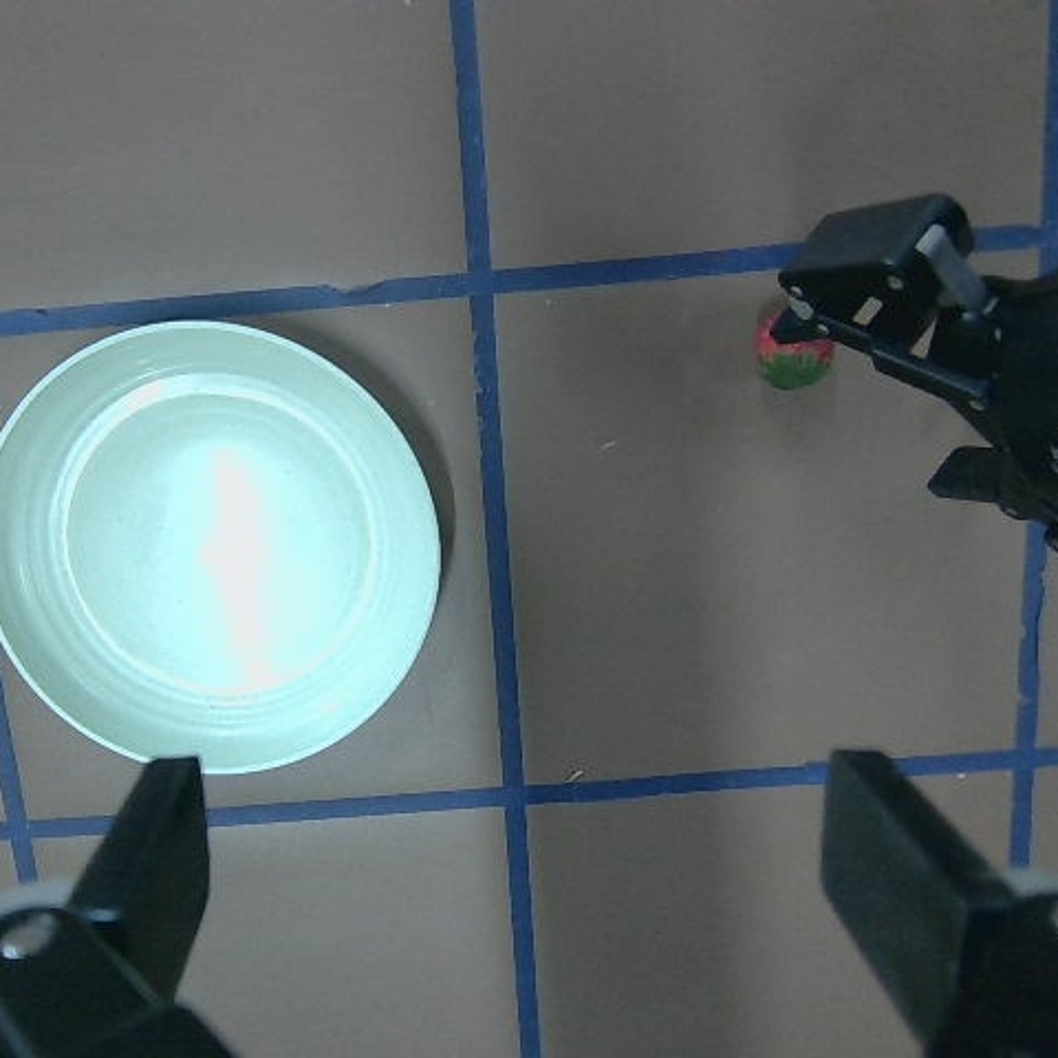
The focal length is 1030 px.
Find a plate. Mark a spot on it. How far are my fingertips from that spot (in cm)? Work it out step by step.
Where the fingertips would meet: at (513, 775), depth ~ 15.9 cm
Plate: at (208, 538), depth ~ 45.6 cm
Forward = object depth - fingertip depth = 45.6 - 15.9 = 29.7 cm
Right of the fingertips ~ -11.3 cm
Down from the fingertips ~ -3.3 cm
Straight-line distance = sqrt(forward**2 + right**2 + down**2) = sqrt(29.7**2 + (-11.3)**2 + (-3.3)**2) = 31.9 cm
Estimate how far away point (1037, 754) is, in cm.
48.1
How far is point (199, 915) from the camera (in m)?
0.141
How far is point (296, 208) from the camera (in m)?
0.430
